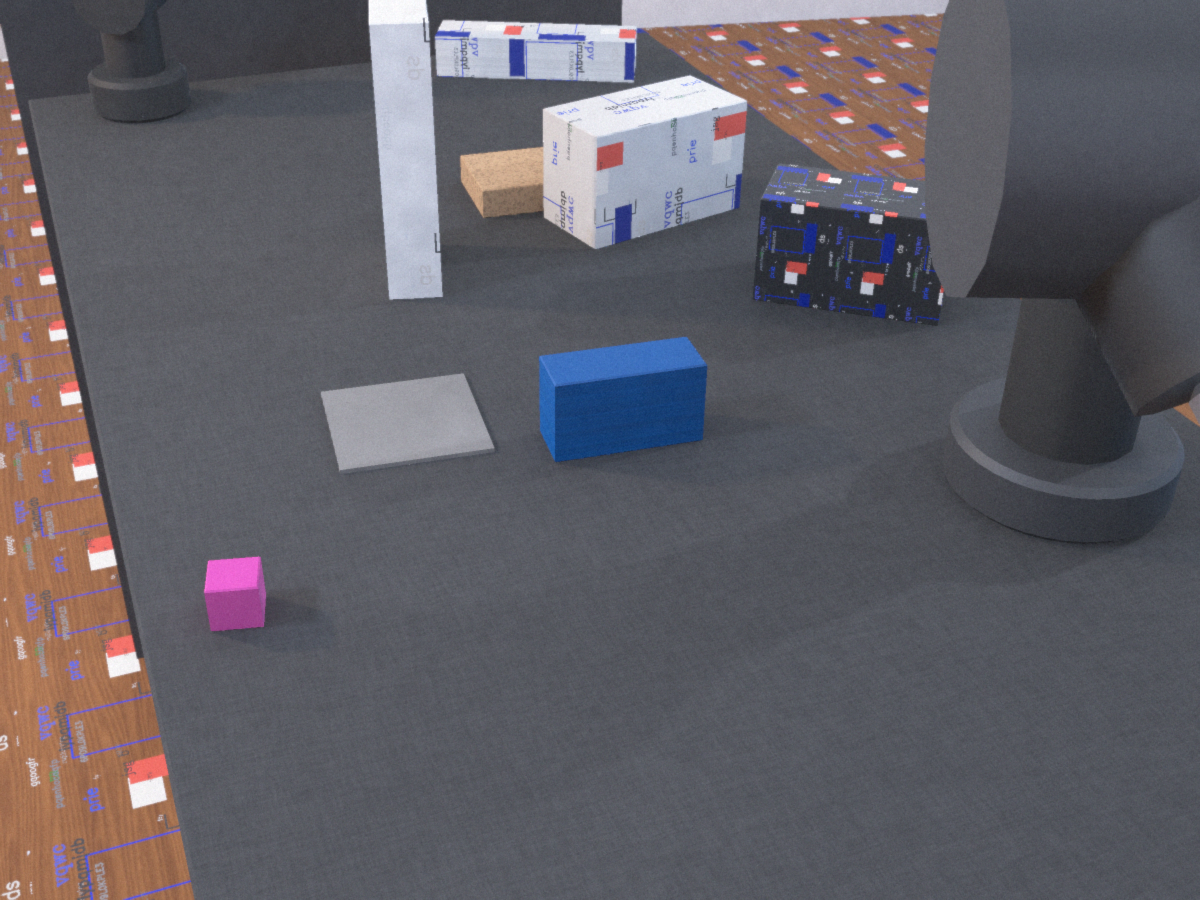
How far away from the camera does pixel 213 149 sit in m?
1.18

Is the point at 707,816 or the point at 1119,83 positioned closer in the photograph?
the point at 1119,83

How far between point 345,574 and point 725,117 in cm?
50.2

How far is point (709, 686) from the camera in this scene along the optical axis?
0.65 meters

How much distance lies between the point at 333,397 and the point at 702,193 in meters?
0.36

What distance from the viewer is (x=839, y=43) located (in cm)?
382.8

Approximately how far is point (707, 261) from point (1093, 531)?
14.89 inches

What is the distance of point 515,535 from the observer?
2.432 feet

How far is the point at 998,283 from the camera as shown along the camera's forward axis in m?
0.39

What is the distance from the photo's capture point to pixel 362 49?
4.783 ft

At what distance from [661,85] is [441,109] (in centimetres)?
27.1

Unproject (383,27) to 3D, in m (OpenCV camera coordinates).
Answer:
(-0.130, -0.254, 0.861)

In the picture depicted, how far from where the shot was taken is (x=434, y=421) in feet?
2.72

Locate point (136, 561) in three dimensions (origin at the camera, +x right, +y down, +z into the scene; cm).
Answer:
(-23.3, 5.6, 71.8)

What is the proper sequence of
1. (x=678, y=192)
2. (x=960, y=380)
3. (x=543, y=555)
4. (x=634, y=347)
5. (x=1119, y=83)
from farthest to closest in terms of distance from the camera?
(x=678, y=192), (x=960, y=380), (x=634, y=347), (x=543, y=555), (x=1119, y=83)

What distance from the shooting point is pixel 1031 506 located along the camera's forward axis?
734 millimetres

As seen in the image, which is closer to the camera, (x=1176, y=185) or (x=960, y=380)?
(x=1176, y=185)

